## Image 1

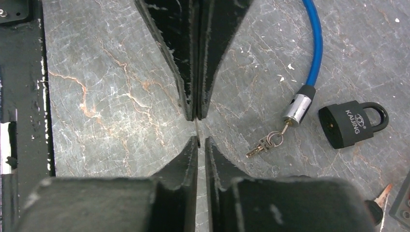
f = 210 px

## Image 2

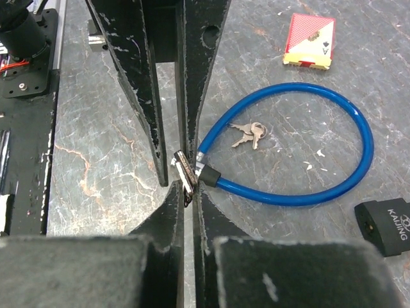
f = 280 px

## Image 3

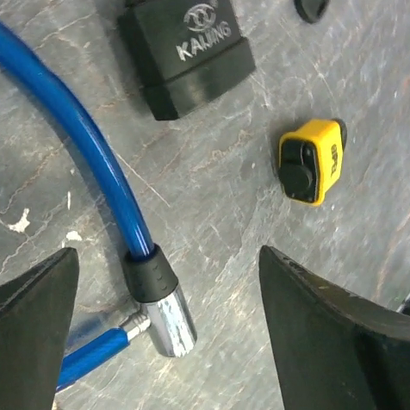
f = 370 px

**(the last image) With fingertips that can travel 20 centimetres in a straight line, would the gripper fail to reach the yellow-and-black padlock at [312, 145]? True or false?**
false

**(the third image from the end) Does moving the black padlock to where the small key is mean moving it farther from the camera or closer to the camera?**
closer

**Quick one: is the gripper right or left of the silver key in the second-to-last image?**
left

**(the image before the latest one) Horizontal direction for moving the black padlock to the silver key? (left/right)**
left

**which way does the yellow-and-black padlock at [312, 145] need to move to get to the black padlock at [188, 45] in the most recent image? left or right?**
left

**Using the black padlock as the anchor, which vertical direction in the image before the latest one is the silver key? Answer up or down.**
up

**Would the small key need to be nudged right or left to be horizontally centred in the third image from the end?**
left

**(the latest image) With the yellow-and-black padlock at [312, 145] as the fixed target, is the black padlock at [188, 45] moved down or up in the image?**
down

